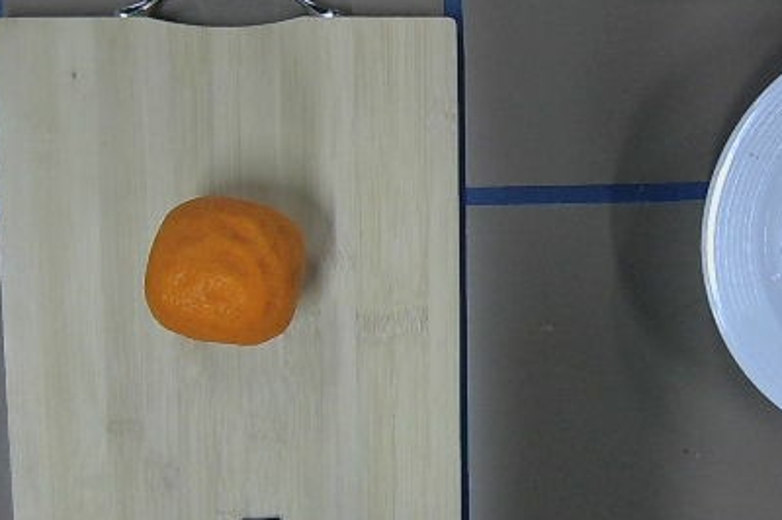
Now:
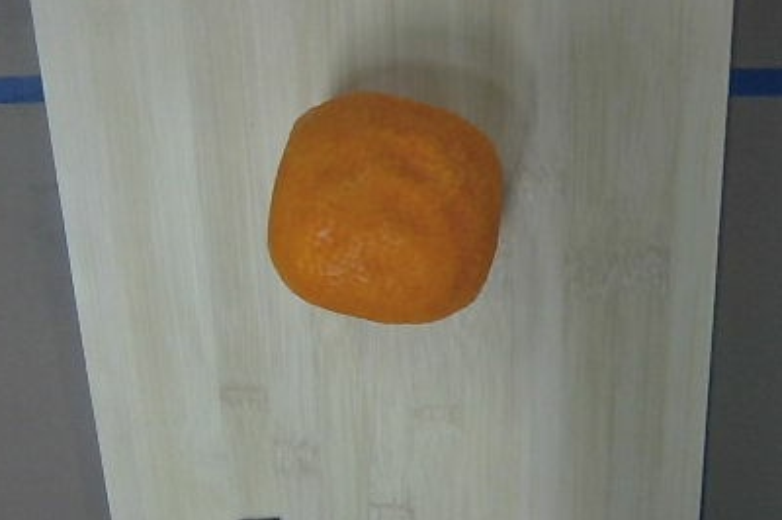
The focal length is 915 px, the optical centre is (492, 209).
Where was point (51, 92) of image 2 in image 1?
[3, 207]
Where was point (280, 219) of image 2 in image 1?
[153, 271]
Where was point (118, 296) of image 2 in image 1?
[36, 352]
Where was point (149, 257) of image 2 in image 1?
[62, 322]
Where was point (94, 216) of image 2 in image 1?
[24, 292]
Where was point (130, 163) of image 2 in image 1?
[53, 253]
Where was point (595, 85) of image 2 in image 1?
[372, 195]
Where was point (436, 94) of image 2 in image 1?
[268, 203]
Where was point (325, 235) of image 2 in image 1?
[181, 278]
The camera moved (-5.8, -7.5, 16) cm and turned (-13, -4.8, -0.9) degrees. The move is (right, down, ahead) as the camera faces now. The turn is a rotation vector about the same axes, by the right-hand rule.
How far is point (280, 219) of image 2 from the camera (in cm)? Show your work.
In image 1: (153, 271)
Lens distortion: small
With the camera's turn undone = (153, 271) rotated by (13, 4.8, 0.9) degrees = (236, 58)
Shift in y = 58 - 219 = -161 px
Pixels from centre = 58 - 209 = -151 px
Depth = (focal length * move down - pixels from centre * move ahead) / shift = (915 * (-7.5) - (-151) * 16) / (-161) = (-6862.5 - (-2416)) / (-161) = -4446.5 / (-161) = 27.6 cm
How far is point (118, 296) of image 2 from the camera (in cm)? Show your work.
In image 1: (36, 352)
Lens distortion: small
With the camera's turn undone = (36, 352) rotated by (13, 4.8, 0.9) degrees = (131, 135)
Shift in y = 135 - 296 = -161 px
Pixels from centre = 135 - 209 = -74 px
Depth = (focal length * move down - pixels from centre * move ahead) / shift = (915 * (-7.5) - (-74) * 16) / (-161) = (-6862.5 - (-1184)) / (-161) = -5678.5 / (-161) = 35.3 cm
